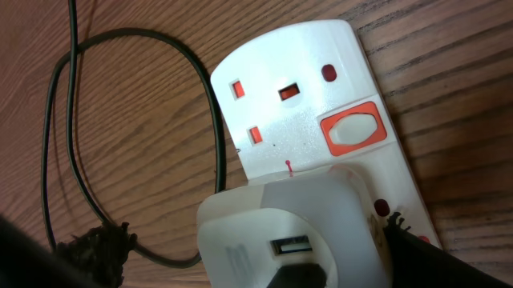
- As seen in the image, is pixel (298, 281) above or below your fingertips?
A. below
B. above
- A. below
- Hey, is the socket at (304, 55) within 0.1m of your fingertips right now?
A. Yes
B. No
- A. Yes
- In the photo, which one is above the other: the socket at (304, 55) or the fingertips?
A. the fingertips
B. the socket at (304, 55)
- B. the socket at (304, 55)
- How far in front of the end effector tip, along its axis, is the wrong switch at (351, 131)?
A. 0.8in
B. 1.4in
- A. 0.8in
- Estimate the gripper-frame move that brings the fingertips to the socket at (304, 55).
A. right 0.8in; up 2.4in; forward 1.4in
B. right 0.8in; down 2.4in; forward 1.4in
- A. right 0.8in; up 2.4in; forward 1.4in
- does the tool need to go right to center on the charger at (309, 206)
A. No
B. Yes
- B. Yes
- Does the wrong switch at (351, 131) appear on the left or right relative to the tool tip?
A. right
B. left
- A. right
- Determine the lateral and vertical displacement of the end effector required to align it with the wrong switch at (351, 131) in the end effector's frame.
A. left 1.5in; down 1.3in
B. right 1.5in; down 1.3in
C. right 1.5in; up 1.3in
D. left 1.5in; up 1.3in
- C. right 1.5in; up 1.3in
